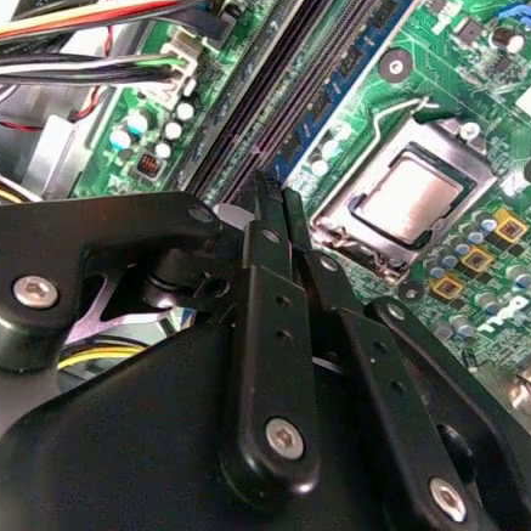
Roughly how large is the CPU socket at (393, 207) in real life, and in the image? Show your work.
Real span: about 6.4 cm
Endpoints: (347, 255), (459, 140)
Apparent span = sqrt((459 - 347)^2 + (255 - 140)^2) = 161 px
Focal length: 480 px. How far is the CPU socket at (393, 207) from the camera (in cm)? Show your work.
Depth = focal length * real span / apparent span = 480 * 6.4 / 161 = 19.1 cm
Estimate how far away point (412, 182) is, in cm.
18.9
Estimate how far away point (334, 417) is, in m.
0.083
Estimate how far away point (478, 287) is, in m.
0.222
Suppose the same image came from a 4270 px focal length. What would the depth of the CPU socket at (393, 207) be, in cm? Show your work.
Depth = focal length * real span / apparent span = 4270 * 6.4 / 161 = 169.7 cm
